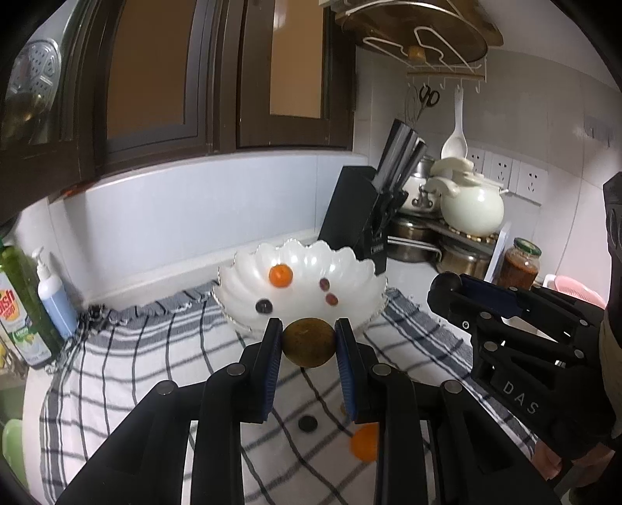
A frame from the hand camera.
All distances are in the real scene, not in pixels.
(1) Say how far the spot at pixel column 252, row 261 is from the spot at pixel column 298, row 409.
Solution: 29.4 centimetres
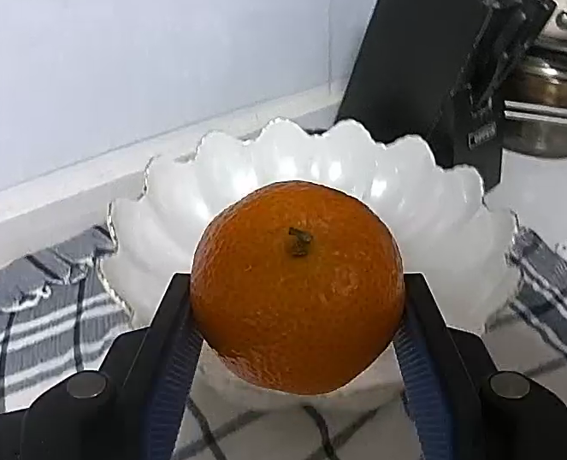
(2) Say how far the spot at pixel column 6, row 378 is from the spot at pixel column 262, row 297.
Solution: 31.2 centimetres
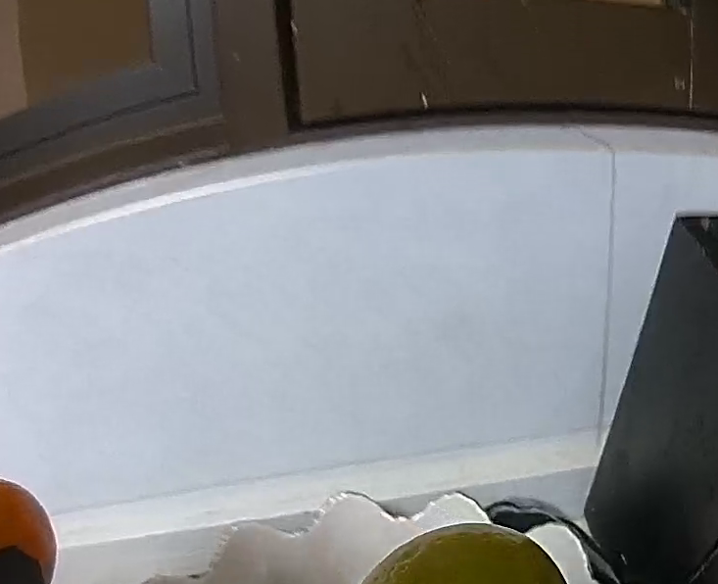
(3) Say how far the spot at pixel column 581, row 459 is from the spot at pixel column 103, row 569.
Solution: 34.1 centimetres
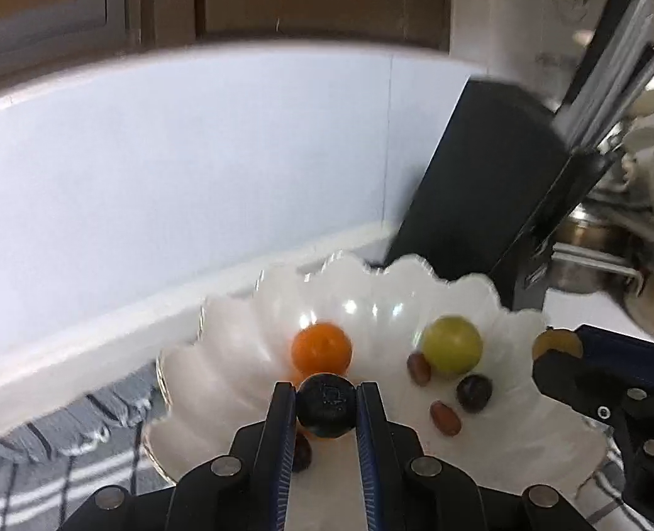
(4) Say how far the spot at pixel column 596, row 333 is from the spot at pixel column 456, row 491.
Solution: 11.2 centimetres
